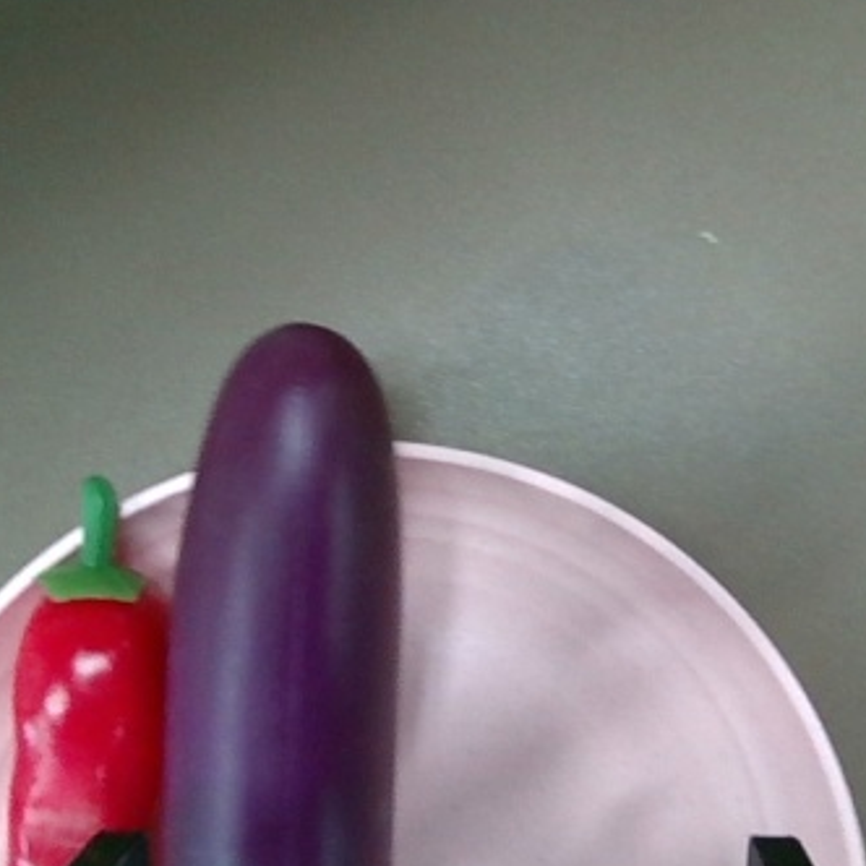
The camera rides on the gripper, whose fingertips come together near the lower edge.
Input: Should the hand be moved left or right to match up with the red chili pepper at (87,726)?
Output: left
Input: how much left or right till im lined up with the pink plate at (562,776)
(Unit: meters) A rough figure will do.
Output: 0.02 m to the right
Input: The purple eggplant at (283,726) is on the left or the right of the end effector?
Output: left
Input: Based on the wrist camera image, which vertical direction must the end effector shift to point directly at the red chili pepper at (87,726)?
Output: up
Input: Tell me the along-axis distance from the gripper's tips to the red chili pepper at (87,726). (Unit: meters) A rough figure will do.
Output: about 0.02 m
